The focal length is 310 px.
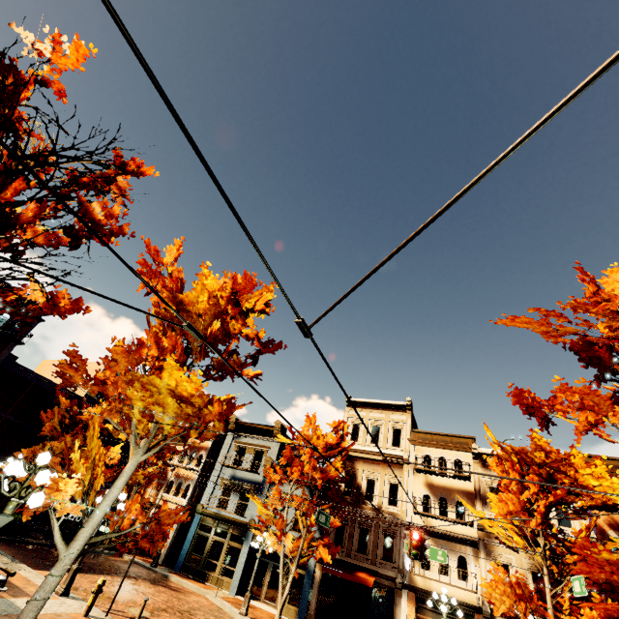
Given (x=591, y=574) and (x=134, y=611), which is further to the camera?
(x=134, y=611)

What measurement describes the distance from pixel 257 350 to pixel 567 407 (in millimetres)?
7604

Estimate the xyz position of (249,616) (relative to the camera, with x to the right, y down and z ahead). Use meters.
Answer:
(-3.25, 16.53, 16.66)

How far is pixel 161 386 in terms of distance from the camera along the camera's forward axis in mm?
7234

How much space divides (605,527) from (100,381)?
2477 cm

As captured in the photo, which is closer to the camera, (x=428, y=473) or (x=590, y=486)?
(x=590, y=486)

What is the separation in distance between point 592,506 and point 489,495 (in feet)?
15.3

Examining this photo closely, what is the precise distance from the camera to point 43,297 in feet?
20.2

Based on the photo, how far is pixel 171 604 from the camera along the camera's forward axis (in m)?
15.1

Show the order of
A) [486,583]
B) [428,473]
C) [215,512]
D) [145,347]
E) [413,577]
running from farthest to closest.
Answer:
1. [215,512]
2. [428,473]
3. [413,577]
4. [486,583]
5. [145,347]

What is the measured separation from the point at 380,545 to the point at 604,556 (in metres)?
18.5

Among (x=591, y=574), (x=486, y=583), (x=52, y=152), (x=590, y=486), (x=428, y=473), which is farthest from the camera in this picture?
(x=428, y=473)

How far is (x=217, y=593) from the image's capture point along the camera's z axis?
60.7ft

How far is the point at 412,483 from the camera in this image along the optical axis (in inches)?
825

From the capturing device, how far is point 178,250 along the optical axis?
9.00 metres

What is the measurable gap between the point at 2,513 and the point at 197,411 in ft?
12.0

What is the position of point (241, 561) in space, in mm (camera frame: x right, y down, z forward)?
(-4685, 17312, 21266)

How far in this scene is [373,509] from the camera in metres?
20.7

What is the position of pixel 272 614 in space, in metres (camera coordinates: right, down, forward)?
(-2.25, 18.44, 18.70)

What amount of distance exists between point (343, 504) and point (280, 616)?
650cm

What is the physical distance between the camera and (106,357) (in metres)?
6.82

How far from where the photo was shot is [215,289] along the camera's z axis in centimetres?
820

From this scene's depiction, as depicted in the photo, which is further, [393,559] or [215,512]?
[215,512]
